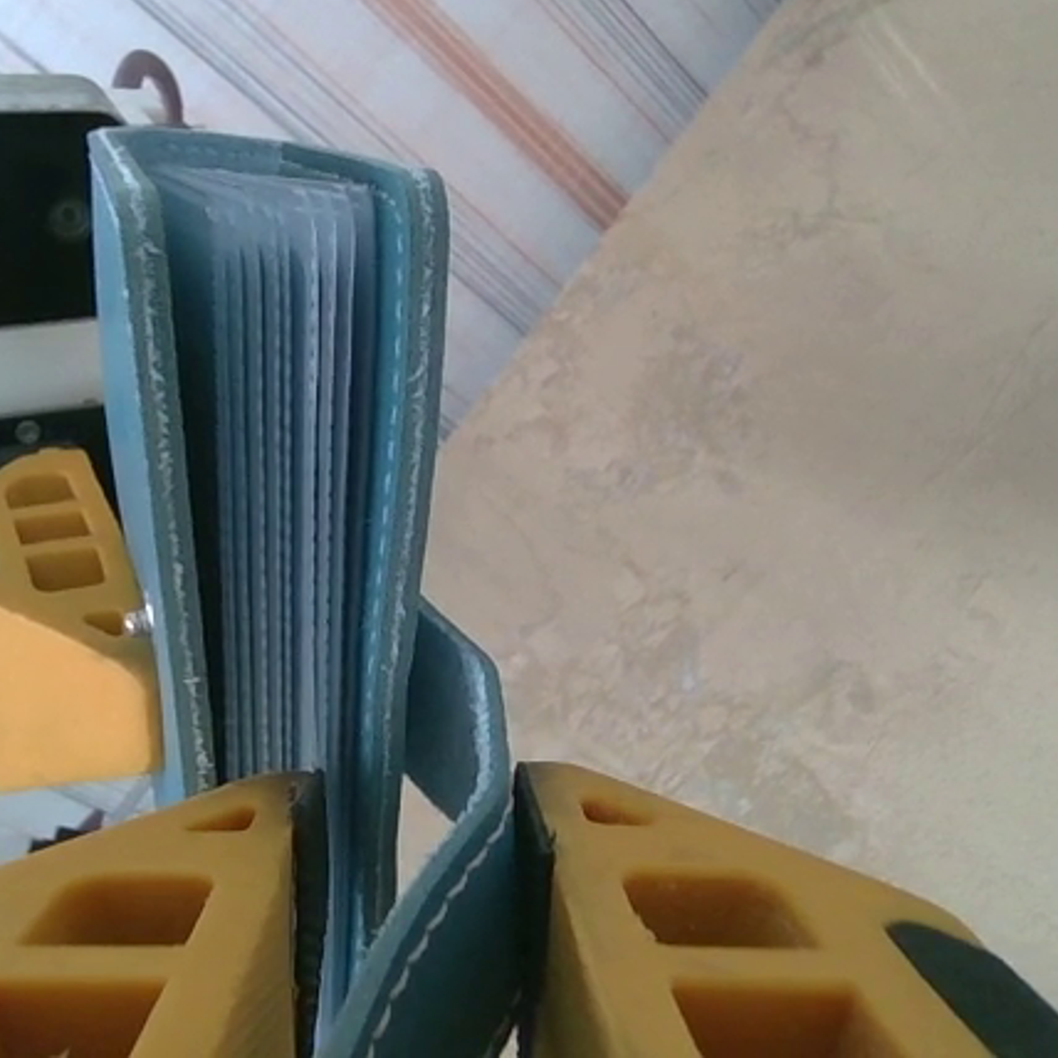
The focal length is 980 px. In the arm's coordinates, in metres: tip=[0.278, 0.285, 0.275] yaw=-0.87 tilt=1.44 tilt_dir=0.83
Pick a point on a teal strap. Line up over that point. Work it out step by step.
Teal strap: at (465, 725)
Going straight down, the gripper lands at: (421, 809)
Offset right in the image ~ 0.009 m
Offset up in the image ~ 0.004 m
Image right, in the arm's axes = (cos(yaw), sin(yaw)) = (cos(-0.87), sin(-0.87)) = (0.645, -0.764)
Image up, in the arm's axes = (-sin(yaw), cos(yaw)) = (0.764, 0.645)
Move = offset right * image right + offset up * image up = 0.009 * (0.645, -0.764) + 0.004 * (0.764, 0.645) = (0.009, -0.004) m
Goal = tip + move = (0.278, 0.285) + (0.009, -0.004) = (0.287, 0.281) m
Distance to move = sqrt(0.009**2 + (-0.004)**2) = 0.010 m
Already lined up (within 0.02 m)? 0.010 < 0.02, so yes
